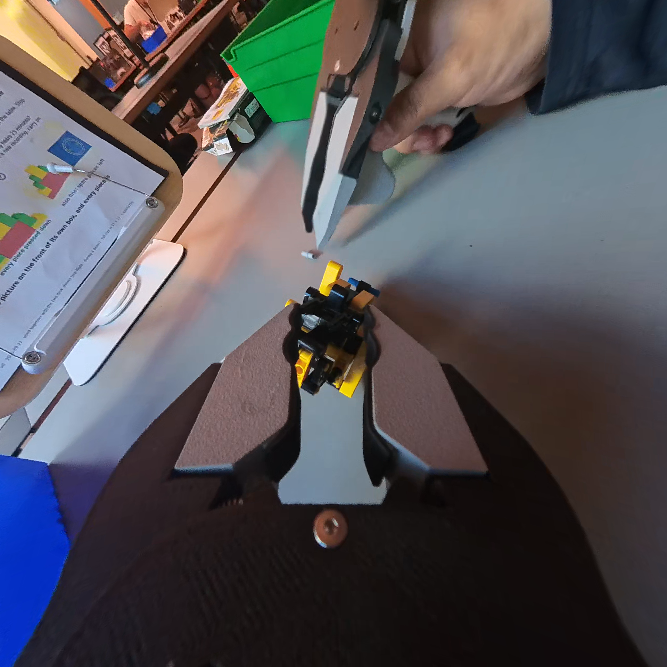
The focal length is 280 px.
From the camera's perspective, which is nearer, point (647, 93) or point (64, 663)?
point (64, 663)

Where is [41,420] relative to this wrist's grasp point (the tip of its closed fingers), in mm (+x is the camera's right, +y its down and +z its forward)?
(-376, 128, 208)

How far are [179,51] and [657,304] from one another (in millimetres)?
2212

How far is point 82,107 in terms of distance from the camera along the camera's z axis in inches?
11.91

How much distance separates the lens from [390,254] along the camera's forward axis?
0.217 metres

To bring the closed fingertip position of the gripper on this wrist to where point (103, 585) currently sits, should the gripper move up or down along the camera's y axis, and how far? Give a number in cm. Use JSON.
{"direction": "down", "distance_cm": 5.7}

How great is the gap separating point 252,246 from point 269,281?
0.074m

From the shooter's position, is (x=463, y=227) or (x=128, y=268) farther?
(x=128, y=268)

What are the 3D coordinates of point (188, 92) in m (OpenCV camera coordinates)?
(-0.811, -1.352, 1.568)

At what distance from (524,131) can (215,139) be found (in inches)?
17.49

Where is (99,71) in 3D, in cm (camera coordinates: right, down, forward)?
(-359.2, -401.8, 429.0)

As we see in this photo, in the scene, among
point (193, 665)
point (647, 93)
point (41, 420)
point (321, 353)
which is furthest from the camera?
point (41, 420)

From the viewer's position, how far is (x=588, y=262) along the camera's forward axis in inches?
5.89

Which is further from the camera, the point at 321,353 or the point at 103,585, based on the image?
the point at 321,353

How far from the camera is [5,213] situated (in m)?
0.264

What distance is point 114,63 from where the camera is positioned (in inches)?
165.12

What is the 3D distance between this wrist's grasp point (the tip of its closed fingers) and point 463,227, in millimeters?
119

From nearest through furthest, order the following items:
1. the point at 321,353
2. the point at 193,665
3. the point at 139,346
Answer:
the point at 193,665 → the point at 321,353 → the point at 139,346

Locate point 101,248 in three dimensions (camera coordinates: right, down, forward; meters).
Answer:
(-0.243, -0.089, 0.293)

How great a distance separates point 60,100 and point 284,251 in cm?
28.7

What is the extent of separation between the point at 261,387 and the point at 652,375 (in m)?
0.160

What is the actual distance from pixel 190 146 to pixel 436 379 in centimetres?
249.1

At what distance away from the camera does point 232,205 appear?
0.393m

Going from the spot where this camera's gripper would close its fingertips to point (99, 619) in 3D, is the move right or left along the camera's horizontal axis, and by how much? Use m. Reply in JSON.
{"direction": "left", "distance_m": 0.033}

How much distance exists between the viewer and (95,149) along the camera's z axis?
11.95 inches

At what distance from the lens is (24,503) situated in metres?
0.238

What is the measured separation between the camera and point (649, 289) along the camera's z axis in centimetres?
13.2
